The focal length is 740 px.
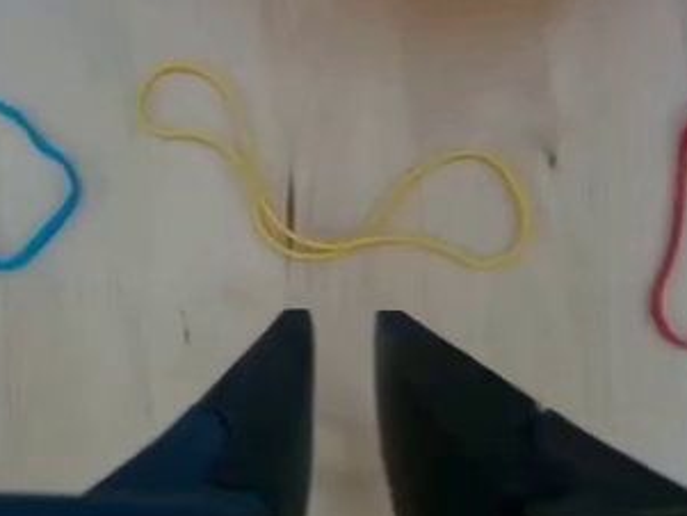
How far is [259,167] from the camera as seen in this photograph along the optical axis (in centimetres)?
24.2

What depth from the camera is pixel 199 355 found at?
0.237m

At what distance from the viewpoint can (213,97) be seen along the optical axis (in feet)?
0.792

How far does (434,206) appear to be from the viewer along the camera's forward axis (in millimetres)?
247

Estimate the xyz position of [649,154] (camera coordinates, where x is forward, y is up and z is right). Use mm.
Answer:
(255, 35, 99)

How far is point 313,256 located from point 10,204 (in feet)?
0.335

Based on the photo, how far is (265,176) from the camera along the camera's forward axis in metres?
0.242

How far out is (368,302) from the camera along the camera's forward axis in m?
0.243

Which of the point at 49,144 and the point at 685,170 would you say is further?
the point at 685,170

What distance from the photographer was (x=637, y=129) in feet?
0.836

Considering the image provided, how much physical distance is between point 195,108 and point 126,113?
0.023 meters

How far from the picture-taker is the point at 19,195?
0.234 metres

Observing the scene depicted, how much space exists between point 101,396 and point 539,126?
0.169m

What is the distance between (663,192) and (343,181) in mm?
105

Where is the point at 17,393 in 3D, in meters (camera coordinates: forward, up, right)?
(0.231, -0.044, -0.106)

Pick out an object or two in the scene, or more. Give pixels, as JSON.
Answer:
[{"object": "yellow band", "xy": [334, 245]}]
